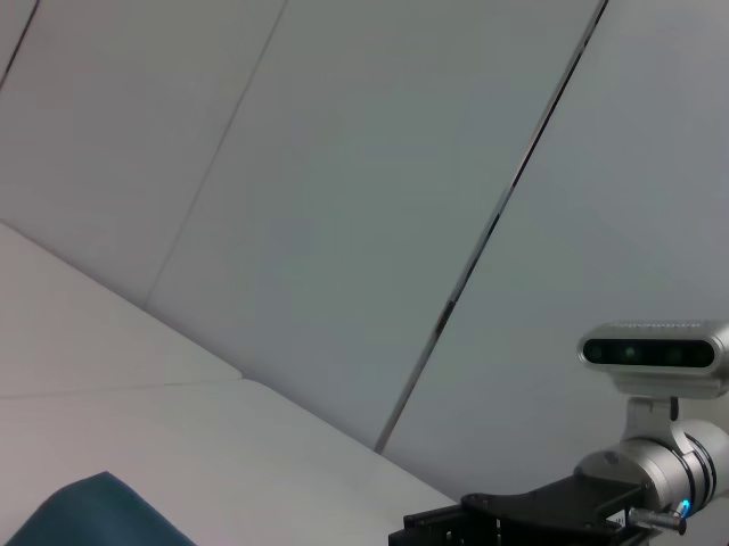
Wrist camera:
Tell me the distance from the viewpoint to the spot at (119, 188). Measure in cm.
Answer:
97 centimeters
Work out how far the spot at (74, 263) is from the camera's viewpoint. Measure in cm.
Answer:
99 centimeters
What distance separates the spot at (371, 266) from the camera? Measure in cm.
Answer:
83 centimeters
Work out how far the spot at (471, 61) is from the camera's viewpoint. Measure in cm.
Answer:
81 centimeters
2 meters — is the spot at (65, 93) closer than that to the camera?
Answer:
Yes
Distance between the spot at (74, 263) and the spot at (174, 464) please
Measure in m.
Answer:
0.54 meters
